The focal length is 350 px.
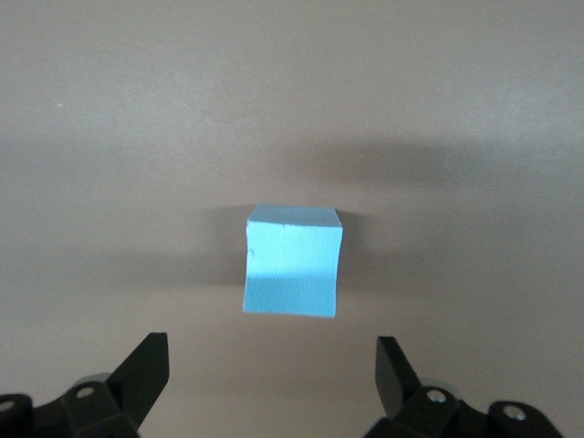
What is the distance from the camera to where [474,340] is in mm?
287

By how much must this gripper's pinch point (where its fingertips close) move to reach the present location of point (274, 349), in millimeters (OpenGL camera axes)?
(-7, -42, -124)

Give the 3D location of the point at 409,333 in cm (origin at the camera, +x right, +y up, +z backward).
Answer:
(9.3, -9.0, -28.6)

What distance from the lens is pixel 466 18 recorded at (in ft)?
0.777

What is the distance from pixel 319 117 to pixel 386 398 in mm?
184

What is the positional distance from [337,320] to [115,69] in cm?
24.7

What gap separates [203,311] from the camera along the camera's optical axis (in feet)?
0.924

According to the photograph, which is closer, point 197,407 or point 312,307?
point 312,307

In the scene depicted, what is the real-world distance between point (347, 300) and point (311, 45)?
190 millimetres

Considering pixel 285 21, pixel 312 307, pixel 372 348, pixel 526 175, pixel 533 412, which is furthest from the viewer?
pixel 372 348

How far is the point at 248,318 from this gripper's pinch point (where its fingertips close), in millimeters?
122

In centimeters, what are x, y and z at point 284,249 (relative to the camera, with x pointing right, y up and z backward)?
(-0.6, -1.6, -21.1)

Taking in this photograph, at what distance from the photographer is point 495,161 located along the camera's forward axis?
0.257 metres

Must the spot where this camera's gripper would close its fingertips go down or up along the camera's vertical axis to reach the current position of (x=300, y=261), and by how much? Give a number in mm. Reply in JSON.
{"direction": "up", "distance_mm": 39}

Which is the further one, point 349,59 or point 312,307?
point 349,59

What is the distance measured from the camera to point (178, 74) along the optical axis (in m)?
0.244

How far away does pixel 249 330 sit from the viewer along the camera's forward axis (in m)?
0.285

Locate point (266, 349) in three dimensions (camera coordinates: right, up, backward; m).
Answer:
(-0.023, -0.103, -0.289)

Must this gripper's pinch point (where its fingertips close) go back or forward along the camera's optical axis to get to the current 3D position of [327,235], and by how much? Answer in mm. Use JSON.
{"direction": "forward", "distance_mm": 46}

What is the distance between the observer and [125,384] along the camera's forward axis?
11.5 centimetres

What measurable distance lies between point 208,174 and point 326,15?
13.6 cm

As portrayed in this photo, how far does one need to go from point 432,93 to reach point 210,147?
6.36 inches

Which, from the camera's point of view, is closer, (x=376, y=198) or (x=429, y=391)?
(x=429, y=391)

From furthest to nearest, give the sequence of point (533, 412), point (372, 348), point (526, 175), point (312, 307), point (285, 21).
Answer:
point (372, 348), point (526, 175), point (285, 21), point (312, 307), point (533, 412)

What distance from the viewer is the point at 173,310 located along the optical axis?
0.923ft

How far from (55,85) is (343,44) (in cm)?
20.3

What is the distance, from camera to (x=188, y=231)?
26.8 centimetres
